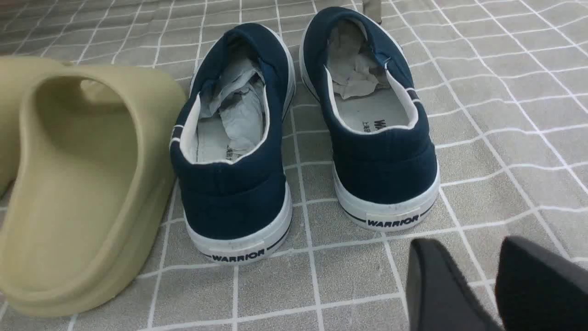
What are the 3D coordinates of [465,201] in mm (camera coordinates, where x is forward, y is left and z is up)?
(293, -120, -23)

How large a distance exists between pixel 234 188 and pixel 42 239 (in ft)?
0.476

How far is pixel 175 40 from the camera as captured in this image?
0.537 metres

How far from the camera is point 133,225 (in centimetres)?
28.0

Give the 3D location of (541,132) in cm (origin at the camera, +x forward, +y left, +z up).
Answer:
(33.5, -19.8, 2.8)

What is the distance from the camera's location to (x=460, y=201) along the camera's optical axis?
0.293 meters

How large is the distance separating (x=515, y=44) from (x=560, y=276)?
40.9cm

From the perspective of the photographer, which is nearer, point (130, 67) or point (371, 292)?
point (371, 292)

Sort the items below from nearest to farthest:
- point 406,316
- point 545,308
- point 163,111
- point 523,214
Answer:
1. point 545,308
2. point 406,316
3. point 523,214
4. point 163,111

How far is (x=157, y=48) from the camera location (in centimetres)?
52.5

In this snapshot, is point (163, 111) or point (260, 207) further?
point (163, 111)

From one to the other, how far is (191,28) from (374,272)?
43.3 cm

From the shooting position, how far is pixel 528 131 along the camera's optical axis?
33.7cm

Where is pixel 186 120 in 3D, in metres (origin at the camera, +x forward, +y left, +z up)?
(0.277, 0.072, 0.031)

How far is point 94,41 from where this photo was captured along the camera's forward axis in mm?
563

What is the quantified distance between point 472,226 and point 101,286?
24.0 centimetres

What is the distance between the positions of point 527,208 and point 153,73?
1.042ft

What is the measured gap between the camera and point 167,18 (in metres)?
0.592

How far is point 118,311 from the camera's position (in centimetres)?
25.9

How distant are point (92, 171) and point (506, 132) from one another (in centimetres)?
33.4

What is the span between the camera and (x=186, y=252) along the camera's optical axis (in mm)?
286

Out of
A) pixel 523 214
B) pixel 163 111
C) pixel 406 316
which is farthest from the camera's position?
pixel 163 111

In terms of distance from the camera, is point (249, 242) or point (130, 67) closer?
point (249, 242)
